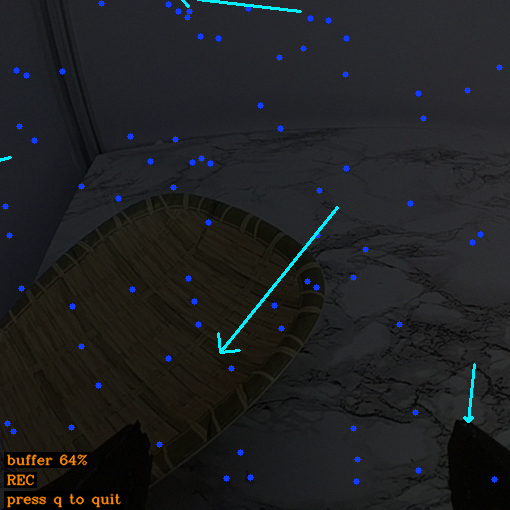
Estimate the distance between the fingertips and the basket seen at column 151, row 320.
Around 5.9in to the basket seen at column 151, row 320.

